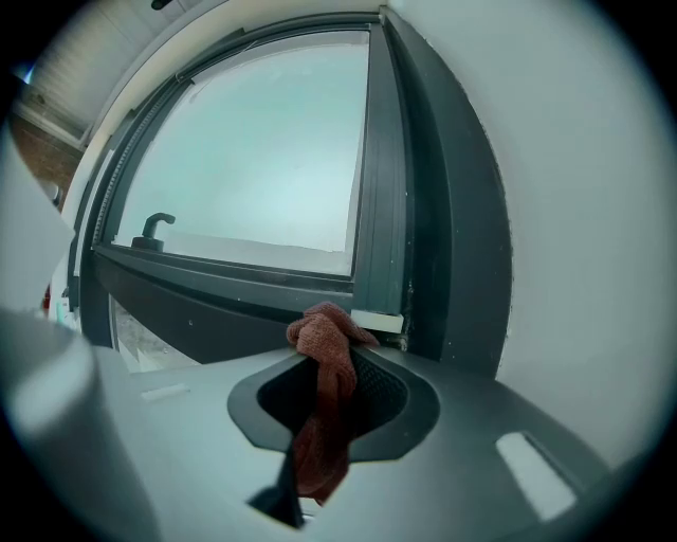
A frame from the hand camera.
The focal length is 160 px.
Query: Determine whether pixel (x=195, y=196) is located at a distance greater than 50 centimeters from the camera.
[A] No [B] Yes
Result: [A] No
Query: Is the reddish-brown cloth at (x=323, y=355) further back in the scene than pixel (x=322, y=234)?
[A] No [B] Yes
Result: [A] No
Query: Compare the depth of pixel (x=296, y=214) and pixel (x=323, y=364); which is closer to the camera?
[A] pixel (x=296, y=214) [B] pixel (x=323, y=364)
Result: [B] pixel (x=323, y=364)
Query: For this image, determine the depth of pixel (x=328, y=151).
[A] 41.1 centimeters [B] 81.8 centimeters [C] 20.6 centimeters
Result: [C] 20.6 centimeters
Query: dist pixel (x=296, y=214) to the reddish-brown cloth at (x=323, y=355)?
[A] 7.8 centimeters [B] 17.0 centimeters
Result: [B] 17.0 centimeters
Query: Quick check: how far is pixel (x=284, y=122) from pixel (x=328, y=151)?
[A] 12.2 centimeters [B] 7.7 centimeters
Result: [A] 12.2 centimeters
